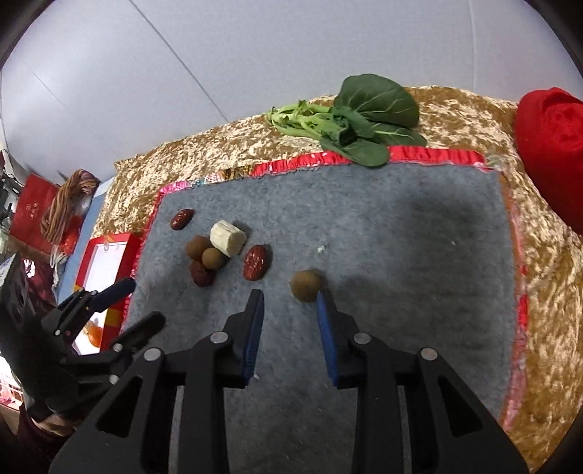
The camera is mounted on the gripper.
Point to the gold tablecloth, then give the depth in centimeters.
(x=456, y=120), 15.2 cm
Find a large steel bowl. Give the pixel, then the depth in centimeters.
I can't spot any large steel bowl.
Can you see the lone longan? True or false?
True
